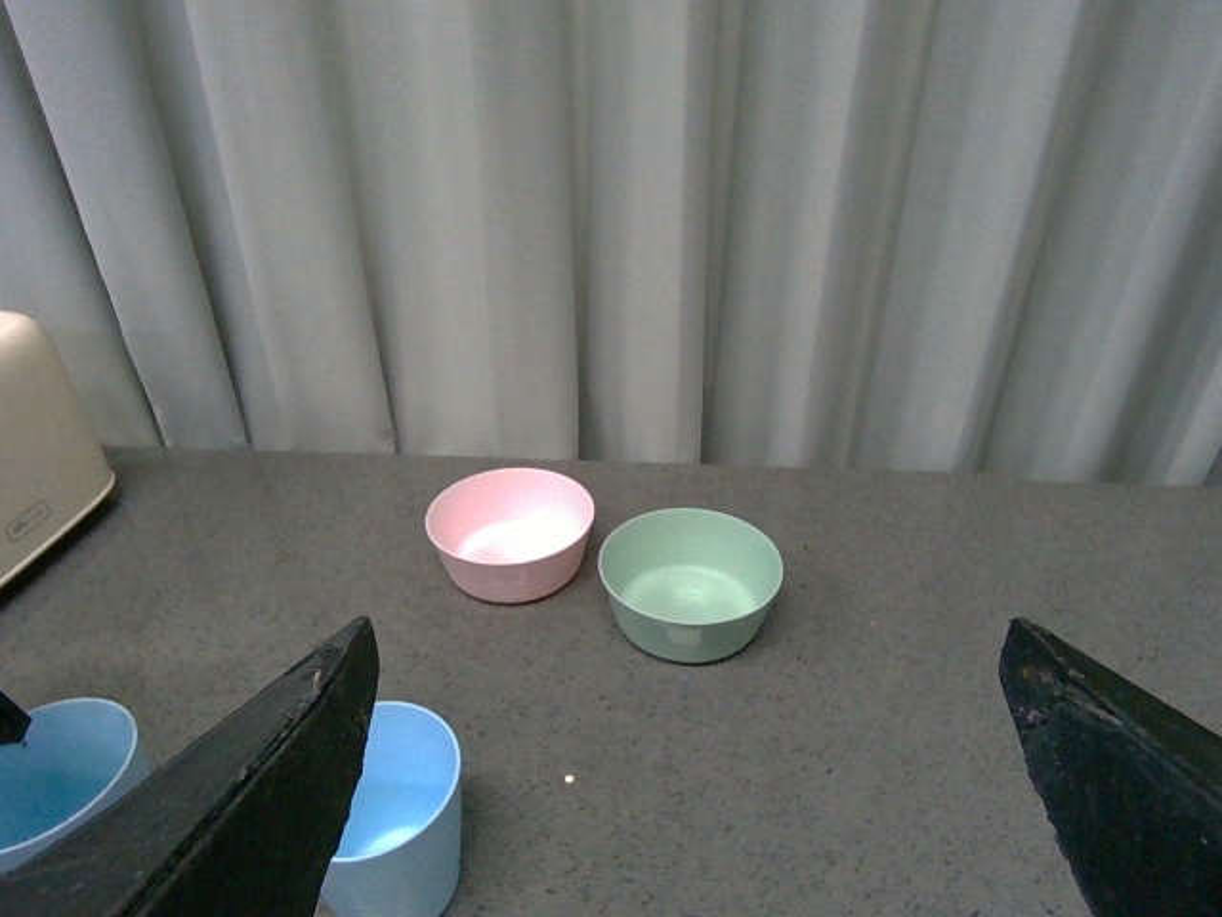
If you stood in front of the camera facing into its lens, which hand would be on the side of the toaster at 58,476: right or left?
right
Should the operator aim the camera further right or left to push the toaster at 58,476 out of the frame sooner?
right
